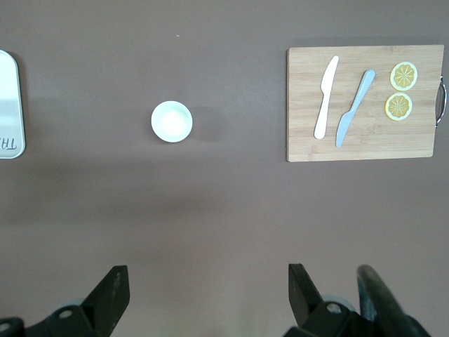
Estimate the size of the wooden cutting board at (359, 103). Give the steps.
Real span ~ 32.5 cm
Edge pixels: (287, 104), (435, 102)
Span in the image = sqrt((435 - 287)**2 + (104 - 102)**2) = 148 px
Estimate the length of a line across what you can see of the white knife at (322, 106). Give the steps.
Real span ~ 16.7 cm
Edge pixels: (317, 138), (332, 58)
Span in the image = sqrt((332 - 317)**2 + (138 - 58)**2) = 81 px
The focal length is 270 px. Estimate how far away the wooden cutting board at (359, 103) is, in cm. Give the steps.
Distance = focal length * real span / span in the image = 270 * 32.5 / 148 = 59.3 cm
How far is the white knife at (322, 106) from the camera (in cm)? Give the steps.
Distance = focal length * real span / span in the image = 270 * 16.7 / 81 = 55.7 cm
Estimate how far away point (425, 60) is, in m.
0.570
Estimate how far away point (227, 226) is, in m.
0.623
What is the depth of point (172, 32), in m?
0.554
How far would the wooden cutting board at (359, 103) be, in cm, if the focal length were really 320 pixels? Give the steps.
Distance = focal length * real span / span in the image = 320 * 32.5 / 148 = 70.3 cm
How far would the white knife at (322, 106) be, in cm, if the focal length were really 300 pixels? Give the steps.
Distance = focal length * real span / span in the image = 300 * 16.7 / 81 = 61.9 cm
